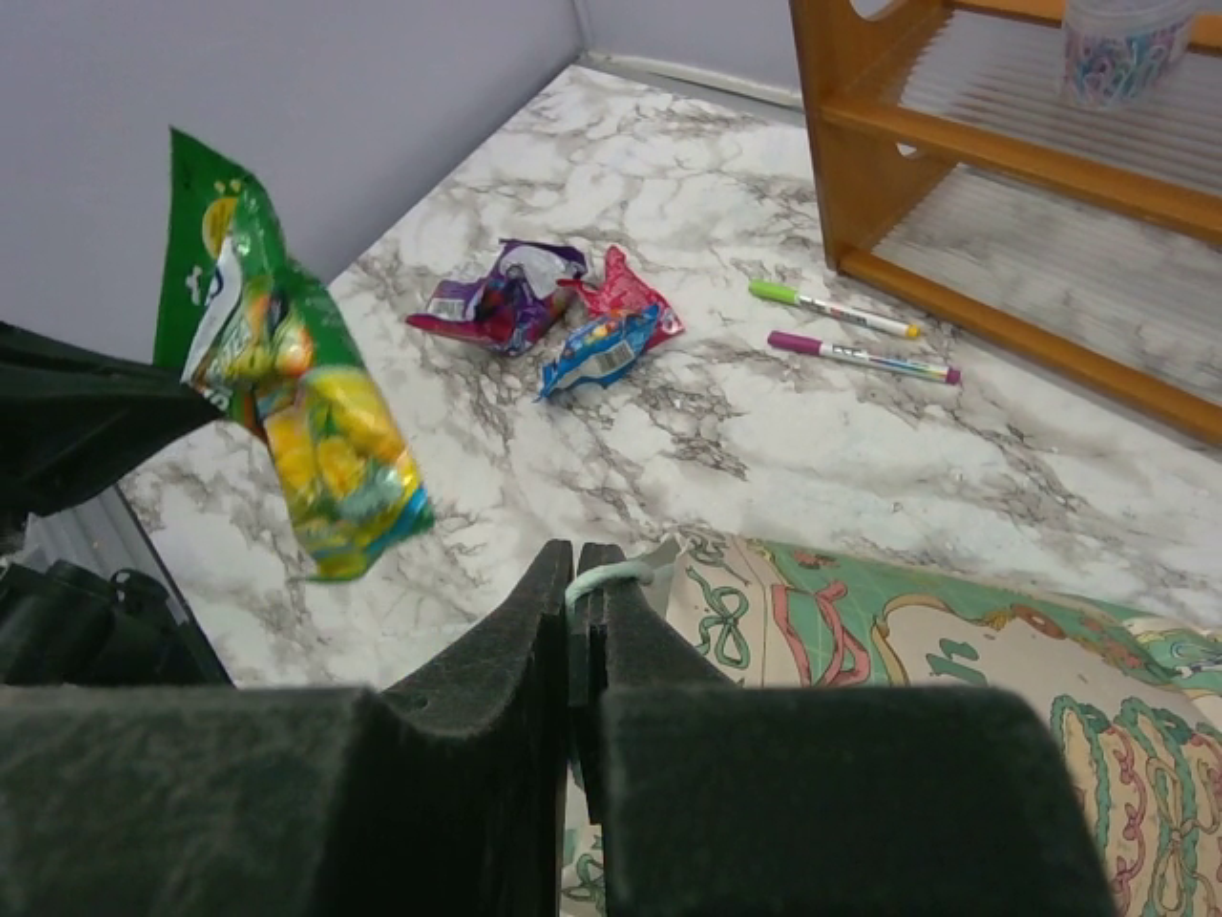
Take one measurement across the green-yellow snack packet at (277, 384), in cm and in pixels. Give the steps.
Physical size ≈ 15.3 cm
Opposite edges: (170, 212), (381, 550)
Size in pixels = √((381 − 170)² + (550 − 212)²) = 398 px
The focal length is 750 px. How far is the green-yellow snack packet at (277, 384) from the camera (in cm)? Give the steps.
Distance = focal length × physical size / size in pixels = 750 × 15.3 / 398 = 28.8 cm
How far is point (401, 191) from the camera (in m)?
0.87
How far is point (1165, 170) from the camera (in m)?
0.37
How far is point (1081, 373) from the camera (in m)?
0.47
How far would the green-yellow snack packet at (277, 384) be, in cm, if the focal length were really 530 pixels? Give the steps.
Distance = focal length × physical size / size in pixels = 530 × 15.3 / 398 = 20.4 cm
